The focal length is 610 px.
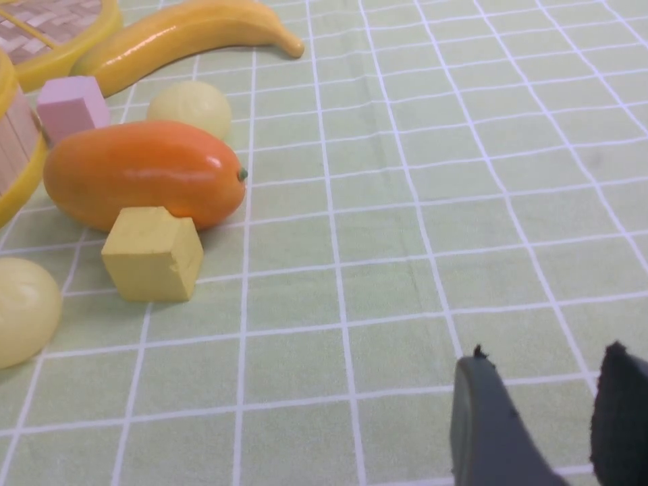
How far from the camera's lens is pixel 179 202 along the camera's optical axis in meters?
0.321

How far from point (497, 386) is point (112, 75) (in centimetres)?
46.3

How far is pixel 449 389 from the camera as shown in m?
0.262

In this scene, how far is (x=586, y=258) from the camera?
1.021 ft

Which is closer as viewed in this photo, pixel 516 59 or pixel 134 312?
pixel 134 312

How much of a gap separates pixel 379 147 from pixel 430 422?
0.205 meters

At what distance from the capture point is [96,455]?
253mm

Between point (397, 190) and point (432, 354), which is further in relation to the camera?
point (397, 190)

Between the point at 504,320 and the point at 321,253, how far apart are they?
10.1 cm

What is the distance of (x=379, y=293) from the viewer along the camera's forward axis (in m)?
0.307

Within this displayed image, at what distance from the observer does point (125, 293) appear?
0.313 m

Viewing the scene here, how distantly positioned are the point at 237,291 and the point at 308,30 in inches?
12.62

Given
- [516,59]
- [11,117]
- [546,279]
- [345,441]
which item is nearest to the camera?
[345,441]

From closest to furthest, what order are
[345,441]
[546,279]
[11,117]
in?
1. [345,441]
2. [546,279]
3. [11,117]

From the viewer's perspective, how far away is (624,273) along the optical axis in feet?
0.990

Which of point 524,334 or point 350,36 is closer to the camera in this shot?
point 524,334

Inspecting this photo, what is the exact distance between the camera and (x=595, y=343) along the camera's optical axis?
0.273 metres

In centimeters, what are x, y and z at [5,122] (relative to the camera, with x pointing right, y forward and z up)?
(-19.6, 37.5, 7.4)

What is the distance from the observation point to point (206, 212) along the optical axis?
32.8 cm

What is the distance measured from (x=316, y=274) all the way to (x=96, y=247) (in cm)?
13.4

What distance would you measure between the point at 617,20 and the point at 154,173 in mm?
385

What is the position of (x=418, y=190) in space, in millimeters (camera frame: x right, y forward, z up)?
(56, 366, 31)

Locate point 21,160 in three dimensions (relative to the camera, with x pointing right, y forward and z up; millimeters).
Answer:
(-196, 392, 53)
